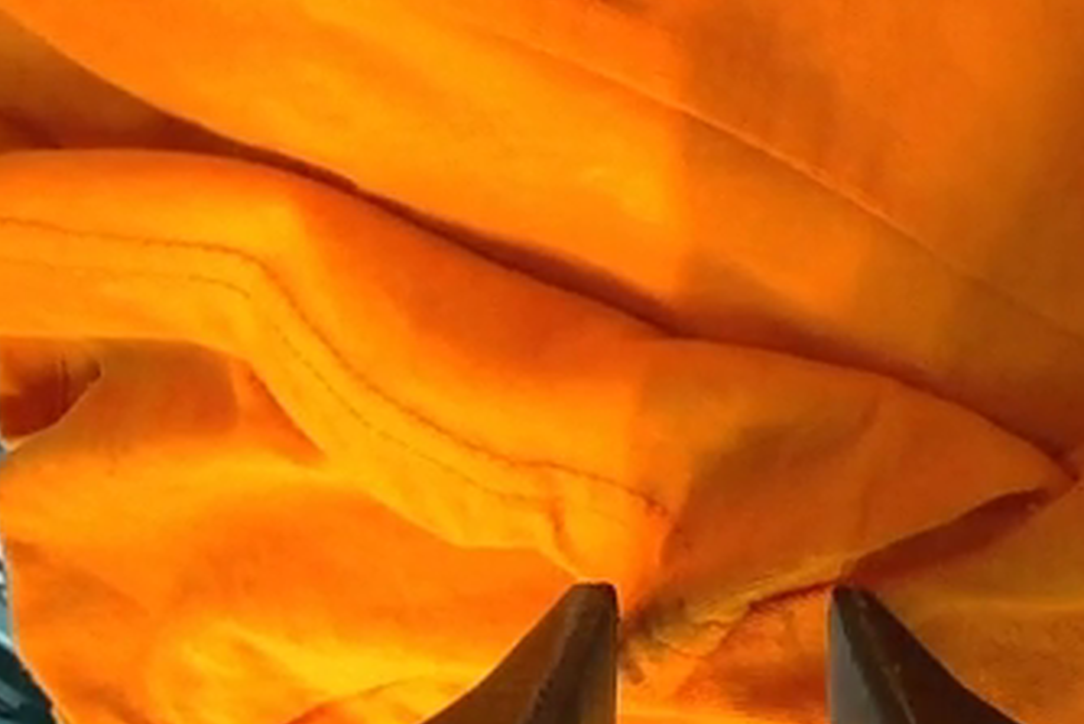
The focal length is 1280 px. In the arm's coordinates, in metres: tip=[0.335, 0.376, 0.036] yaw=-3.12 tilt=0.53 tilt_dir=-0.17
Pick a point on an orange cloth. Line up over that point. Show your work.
Orange cloth: at (1079, 150)
Going straight down, the gripper lands at: (718, 608)
Error right in the picture ≈ 0.028 m
Error up in the picture ≈ 0.063 m
Picture right, in the arm's axes = (cos(yaw), sin(yaw)) = (cos(-3.12), sin(-3.12)) = (-1.000, -0.022)
Picture up, in the arm's axes = (-sin(yaw), cos(yaw)) = (0.022, -1.000)
Move = error right * picture right + error up * picture up = 0.028 * (-1.000, -0.022) + 0.063 * (0.022, -1.000) = (-0.027, -0.064) m
New position = tip + move = (0.335, 0.376) + (-0.027, -0.064) = (0.308, 0.312) m
Length of the move = sqrt((-0.027)^2 + (-0.064)^2) = 0.069 m
Lined up to begin with (within 0.02 m)? 0.069 >= 0.02, so no
